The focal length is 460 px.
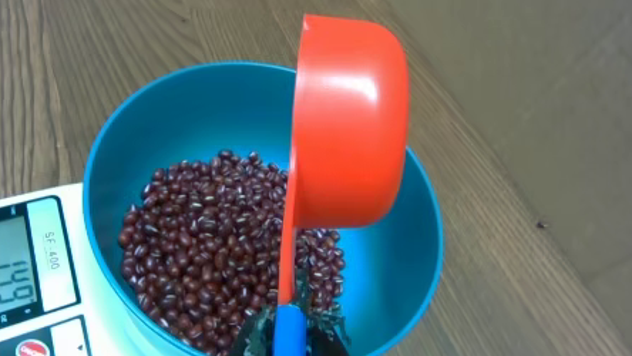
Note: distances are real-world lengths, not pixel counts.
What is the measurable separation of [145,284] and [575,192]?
352 mm

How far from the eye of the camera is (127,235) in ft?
0.73

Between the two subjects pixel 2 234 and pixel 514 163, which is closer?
pixel 2 234

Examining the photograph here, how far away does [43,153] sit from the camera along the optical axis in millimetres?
299

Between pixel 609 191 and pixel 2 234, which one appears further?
pixel 609 191

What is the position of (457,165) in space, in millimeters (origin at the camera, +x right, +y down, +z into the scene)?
(131, -11, 434)

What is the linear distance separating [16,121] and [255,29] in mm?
233

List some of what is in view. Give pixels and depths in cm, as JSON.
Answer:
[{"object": "red scoop", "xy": [346, 117], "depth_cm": 10.6}]

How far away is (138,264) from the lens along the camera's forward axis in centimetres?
21.7

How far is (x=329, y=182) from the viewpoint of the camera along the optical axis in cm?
11.0

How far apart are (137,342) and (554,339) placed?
0.30m

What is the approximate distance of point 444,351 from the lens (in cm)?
31.6

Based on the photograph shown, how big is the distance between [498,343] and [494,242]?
3.47 inches

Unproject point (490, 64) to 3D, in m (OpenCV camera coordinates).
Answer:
(0.169, -0.110, 0.453)

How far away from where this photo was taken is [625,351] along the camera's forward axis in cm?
37.1

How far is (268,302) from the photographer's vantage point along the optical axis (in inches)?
9.11

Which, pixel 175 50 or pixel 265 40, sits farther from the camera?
pixel 265 40

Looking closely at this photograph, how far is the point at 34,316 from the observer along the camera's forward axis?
0.23 m
